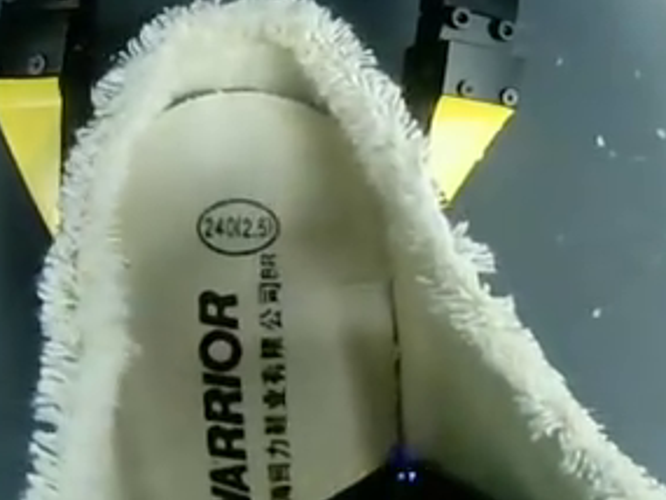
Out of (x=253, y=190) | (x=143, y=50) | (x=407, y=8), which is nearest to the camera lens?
(x=143, y=50)

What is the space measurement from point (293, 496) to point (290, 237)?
0.056 m

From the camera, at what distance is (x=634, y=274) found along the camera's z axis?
0.165 metres

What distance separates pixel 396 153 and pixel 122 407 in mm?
73

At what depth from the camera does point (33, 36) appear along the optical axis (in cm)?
7.9

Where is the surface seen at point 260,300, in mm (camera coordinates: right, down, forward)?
(-15, 10, 101)

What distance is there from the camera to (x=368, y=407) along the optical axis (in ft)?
0.343

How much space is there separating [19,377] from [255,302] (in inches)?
2.70

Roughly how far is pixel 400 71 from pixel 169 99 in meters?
0.081

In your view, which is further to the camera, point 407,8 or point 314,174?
point 407,8

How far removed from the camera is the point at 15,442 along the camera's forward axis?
0.334ft

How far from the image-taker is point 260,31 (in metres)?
0.088

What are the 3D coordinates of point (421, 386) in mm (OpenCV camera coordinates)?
(18, 28, 98)

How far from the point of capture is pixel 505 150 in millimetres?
154

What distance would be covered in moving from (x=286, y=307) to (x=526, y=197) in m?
0.094

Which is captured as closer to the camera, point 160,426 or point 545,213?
point 160,426

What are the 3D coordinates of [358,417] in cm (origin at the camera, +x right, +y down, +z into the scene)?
(0.5, 3.6, 10.4)

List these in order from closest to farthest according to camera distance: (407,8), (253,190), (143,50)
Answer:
(143,50), (253,190), (407,8)

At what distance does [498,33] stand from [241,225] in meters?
0.073

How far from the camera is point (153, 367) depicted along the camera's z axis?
0.093 meters

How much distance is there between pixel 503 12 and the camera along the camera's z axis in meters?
0.105

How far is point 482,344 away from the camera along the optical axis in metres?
0.078

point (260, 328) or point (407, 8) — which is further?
point (407, 8)
